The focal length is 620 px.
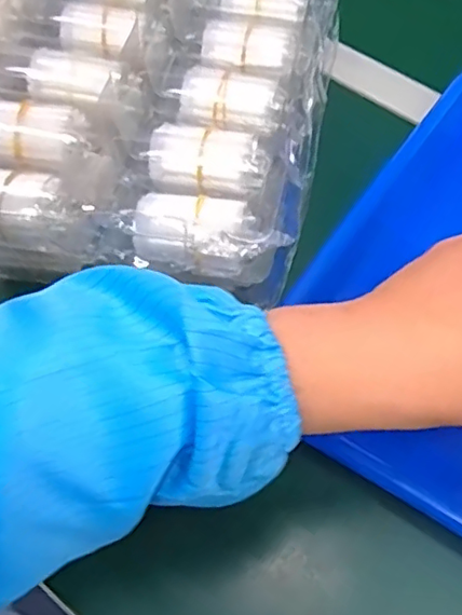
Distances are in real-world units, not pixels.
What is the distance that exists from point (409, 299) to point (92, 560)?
19.9cm

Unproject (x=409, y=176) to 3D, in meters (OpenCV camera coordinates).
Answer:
(0.123, -0.090, 0.416)

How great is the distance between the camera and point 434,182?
0.43 metres

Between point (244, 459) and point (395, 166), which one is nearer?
point (244, 459)

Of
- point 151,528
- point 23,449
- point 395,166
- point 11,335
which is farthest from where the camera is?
point 395,166

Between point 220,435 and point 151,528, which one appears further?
point 151,528

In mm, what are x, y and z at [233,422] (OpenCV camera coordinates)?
(1, 41, 221)

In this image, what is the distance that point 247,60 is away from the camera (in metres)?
0.41

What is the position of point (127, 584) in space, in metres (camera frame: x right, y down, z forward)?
(-0.052, 0.142, 0.322)

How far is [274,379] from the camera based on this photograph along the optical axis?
0.23m

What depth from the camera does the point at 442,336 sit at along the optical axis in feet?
0.77

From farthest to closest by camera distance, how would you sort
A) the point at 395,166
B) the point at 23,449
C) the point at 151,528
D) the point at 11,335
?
1. the point at 395,166
2. the point at 151,528
3. the point at 11,335
4. the point at 23,449

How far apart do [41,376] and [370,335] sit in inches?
4.87

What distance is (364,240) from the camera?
1.278 feet

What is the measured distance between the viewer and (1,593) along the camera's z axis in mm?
275

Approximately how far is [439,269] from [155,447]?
0.14 m

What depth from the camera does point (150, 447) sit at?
0.23m

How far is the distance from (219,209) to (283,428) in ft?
0.47

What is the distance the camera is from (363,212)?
39.3 cm

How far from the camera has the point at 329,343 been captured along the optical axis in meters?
0.24

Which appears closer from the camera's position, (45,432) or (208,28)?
(45,432)

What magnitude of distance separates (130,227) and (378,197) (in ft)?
0.55
